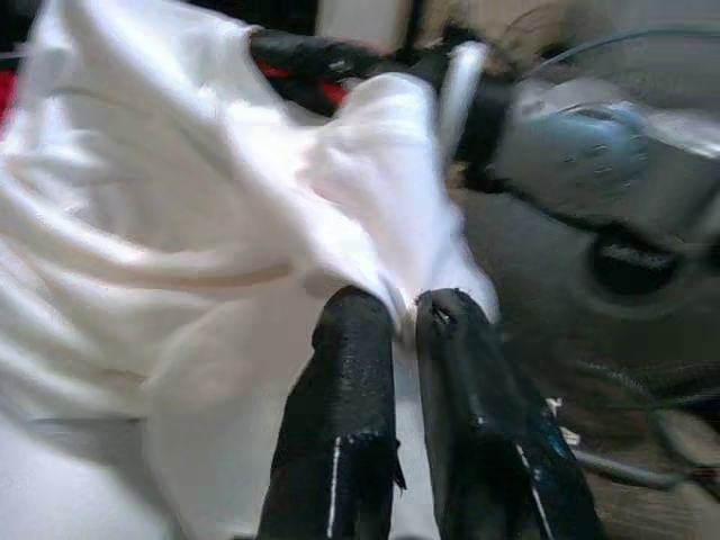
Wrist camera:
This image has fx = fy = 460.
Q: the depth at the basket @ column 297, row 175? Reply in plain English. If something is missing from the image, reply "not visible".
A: not visible
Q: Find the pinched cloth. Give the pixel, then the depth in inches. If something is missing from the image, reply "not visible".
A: column 370, row 224, 4.5 inches
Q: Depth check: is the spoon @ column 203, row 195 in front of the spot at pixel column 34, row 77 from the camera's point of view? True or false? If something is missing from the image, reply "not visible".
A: not visible
